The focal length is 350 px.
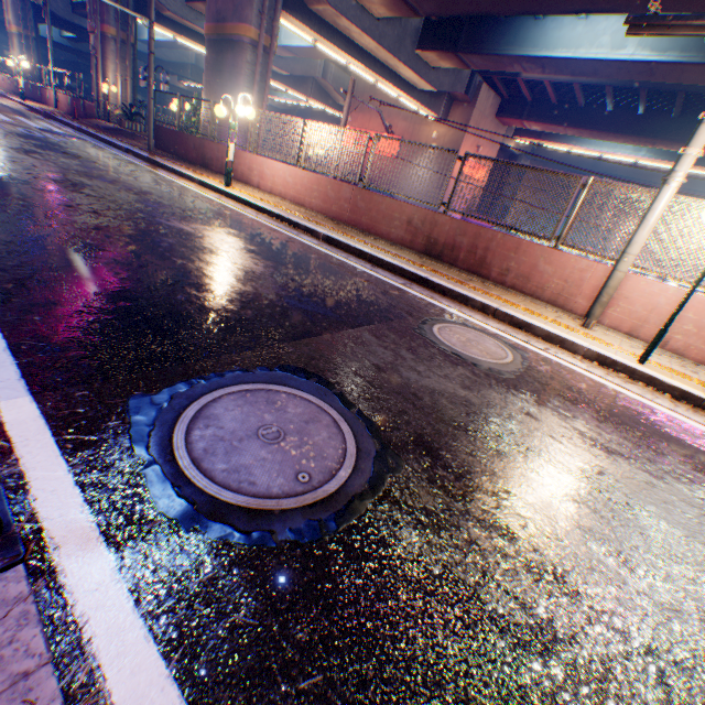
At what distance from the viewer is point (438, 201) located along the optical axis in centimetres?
795

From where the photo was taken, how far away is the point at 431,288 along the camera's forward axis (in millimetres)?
6363

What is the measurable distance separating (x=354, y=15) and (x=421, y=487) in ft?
66.9

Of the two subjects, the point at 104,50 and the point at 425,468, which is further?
the point at 104,50

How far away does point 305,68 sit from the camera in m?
29.2

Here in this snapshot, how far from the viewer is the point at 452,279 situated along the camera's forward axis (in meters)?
6.82

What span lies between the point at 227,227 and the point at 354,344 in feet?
15.1

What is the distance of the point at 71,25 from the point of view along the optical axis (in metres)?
34.3

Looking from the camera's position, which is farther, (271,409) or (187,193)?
(187,193)

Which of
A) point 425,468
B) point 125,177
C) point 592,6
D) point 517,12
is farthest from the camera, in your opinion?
point 517,12

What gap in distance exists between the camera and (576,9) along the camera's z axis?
11.5 meters

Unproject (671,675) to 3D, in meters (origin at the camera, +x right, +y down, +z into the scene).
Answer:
(1.32, 1.34, 1.46)

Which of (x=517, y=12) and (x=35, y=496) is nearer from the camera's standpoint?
(x=35, y=496)

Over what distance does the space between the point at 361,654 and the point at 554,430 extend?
2523 mm

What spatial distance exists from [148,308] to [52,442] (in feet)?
5.42

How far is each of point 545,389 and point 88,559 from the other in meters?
3.96

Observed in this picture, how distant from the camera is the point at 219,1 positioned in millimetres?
13750

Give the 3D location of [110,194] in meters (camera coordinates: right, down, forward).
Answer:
(-4.54, -2.97, 6.62)

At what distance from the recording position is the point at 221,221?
7.04 meters

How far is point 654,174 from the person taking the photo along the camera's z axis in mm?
37250

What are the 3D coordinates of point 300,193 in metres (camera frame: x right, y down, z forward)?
(-1.59, -4.83, 10.69)

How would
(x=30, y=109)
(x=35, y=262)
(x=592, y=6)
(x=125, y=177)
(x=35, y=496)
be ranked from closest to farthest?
(x=35, y=496)
(x=35, y=262)
(x=125, y=177)
(x=592, y=6)
(x=30, y=109)

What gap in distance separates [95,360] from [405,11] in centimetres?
1955
